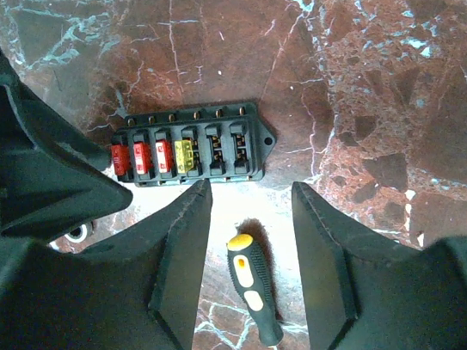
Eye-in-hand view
Prompt: How far must the fingertips go to be at the central fuse box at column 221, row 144 (cm)?
Response: 6.0 cm

Prompt: If we only count the gripper's forward direction, how far is the yellow fuse from the fingertips (cm)?
Response: 4.6 cm

Prompt: How far is the yellow fuse laterally from where the fingertips are (cm)?
Response: left 3.6 cm

